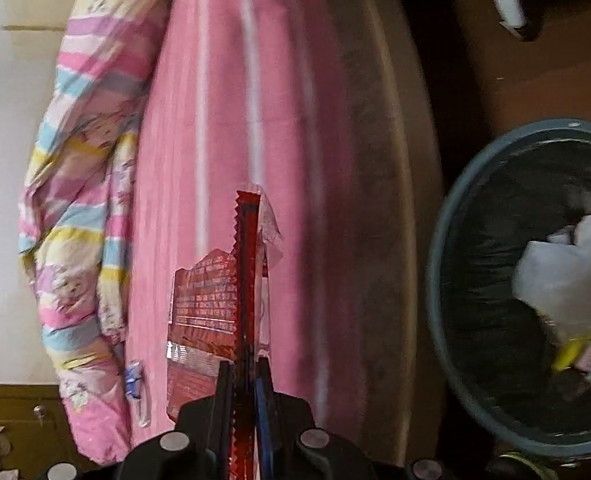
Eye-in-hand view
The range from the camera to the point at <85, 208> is 32 inches.
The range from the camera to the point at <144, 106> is 34 inches.
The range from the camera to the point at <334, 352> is 14 inches.
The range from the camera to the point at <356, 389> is 15 inches.
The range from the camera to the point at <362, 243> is 16 inches.
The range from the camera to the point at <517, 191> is 13 inches.
